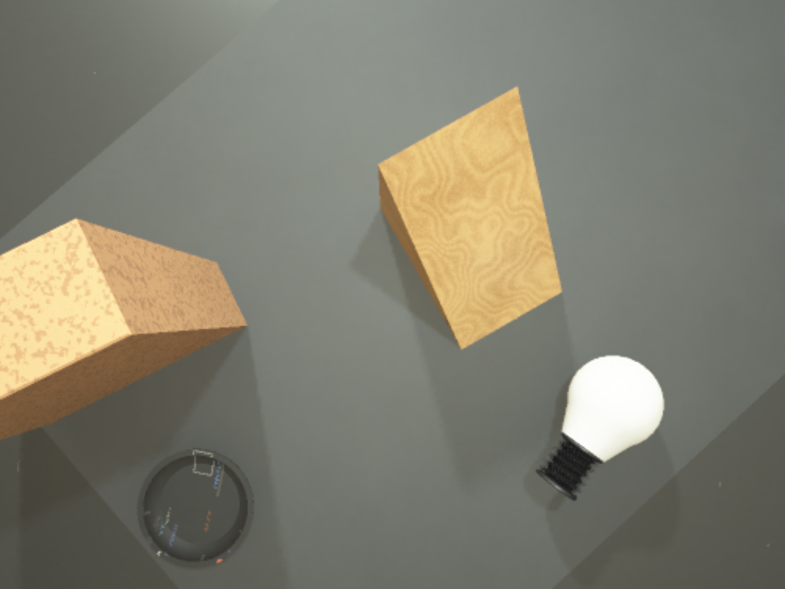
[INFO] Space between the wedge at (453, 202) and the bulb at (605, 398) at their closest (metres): 0.04
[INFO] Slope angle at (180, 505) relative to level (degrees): 0
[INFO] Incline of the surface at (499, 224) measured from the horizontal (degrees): 47
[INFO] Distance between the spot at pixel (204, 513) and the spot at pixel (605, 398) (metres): 0.23
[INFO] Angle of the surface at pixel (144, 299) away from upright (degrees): 0
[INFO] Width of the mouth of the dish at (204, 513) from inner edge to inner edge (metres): 0.06
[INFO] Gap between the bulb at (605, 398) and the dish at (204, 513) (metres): 0.16
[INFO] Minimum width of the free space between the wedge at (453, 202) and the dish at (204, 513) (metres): 0.14
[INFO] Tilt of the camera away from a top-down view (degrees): 2
